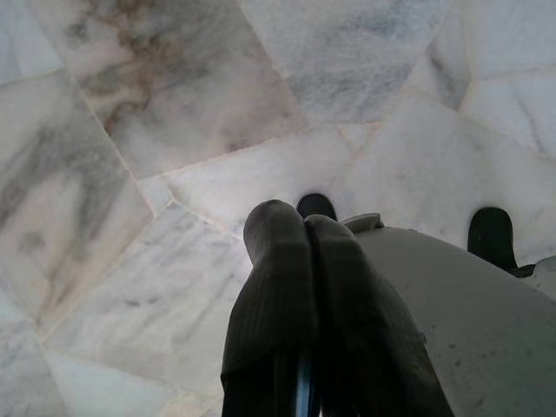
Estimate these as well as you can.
i need the depth for the spot at pixel (186, 149)
Reply in plain English.
Answer:
In camera coordinates, the spot at pixel (186, 149) has a depth of 0.613 m.
Depth of the spot at pixel (166, 234) from the viewer? Reply in plain English.
Answer:
The estimated depth of the spot at pixel (166, 234) from the camera is 0.634 m.
How far does the camera sit from the spot at pixel (56, 325)? Reply in plain English.
Answer:
The spot at pixel (56, 325) lies at roughly 0.667 m from the camera.
Is it more than 2 m from the camera to the spot at pixel (99, 332)?
Answer:
no
camera to the spot at pixel (157, 353) distance pls
Reply in plain English.
Answer:
From where the picture was taken, the spot at pixel (157, 353) is about 0.667 m away.
Tell me how far it is between the spot at pixel (186, 149) and the spot at pixel (157, 353). Reply in plain English.
Answer:
The direct distance between the spot at pixel (186, 149) and the spot at pixel (157, 353) works out to 0.385 m.
